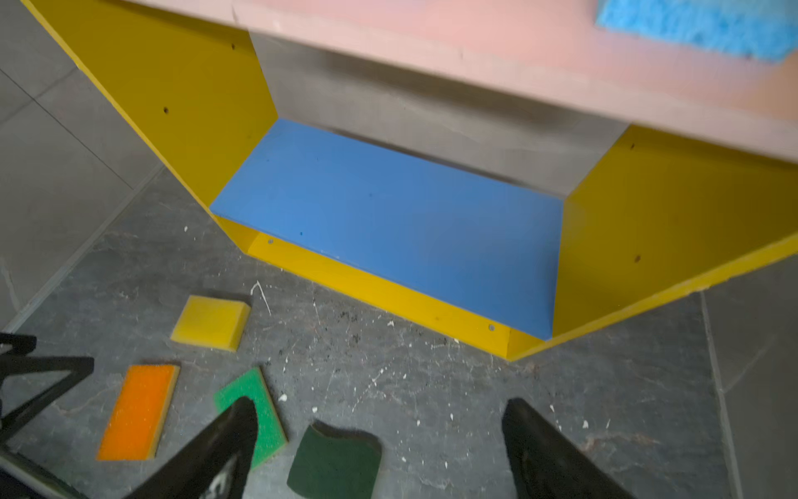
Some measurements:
Operator: To centre the yellow sponge seen at x=212, y=321, which direction would be counterproductive to pan, left or right?
Robot: Right
Operator: Which way does the orange sponge seen at x=131, y=437 travel if it's shoved outward, away from the photo's middle, right or left?
Robot: Left
Operator: If detections are sorted by top-left-origin y in ascending order, which comes first, the blue sponge seen at x=688, y=18 or the yellow sponge seen at x=212, y=321?
Robot: The blue sponge
Operator: Pushing the bright green sponge seen at x=250, y=385 rightward: does that bring it nearer the image centre?
Robot: Yes
Operator: In image pixel coordinates, with x growing rightward, does the blue sponge seen at x=688, y=18 have a smaller x value than the bright green sponge seen at x=250, y=385?
Robot: No
Operator: If the arm carries something sideways from the yellow sponge seen at x=212, y=321 to the blue sponge seen at x=688, y=18, which direction does it move across the picture, right or left?
Robot: Right
